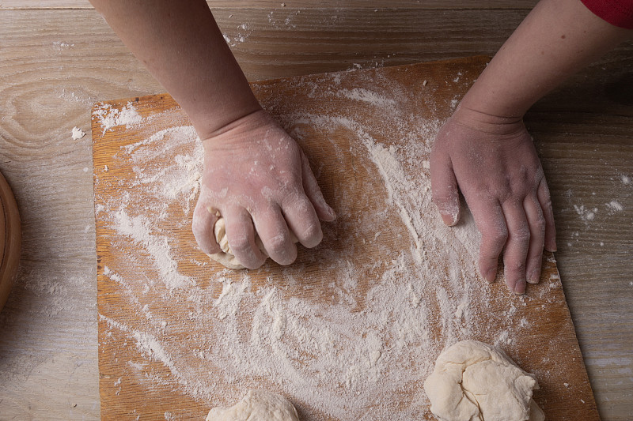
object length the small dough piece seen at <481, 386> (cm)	10.8
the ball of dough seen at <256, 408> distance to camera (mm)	515
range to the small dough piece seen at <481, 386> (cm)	51.5
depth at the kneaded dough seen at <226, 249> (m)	0.544
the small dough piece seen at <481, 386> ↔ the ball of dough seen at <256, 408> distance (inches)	8.0
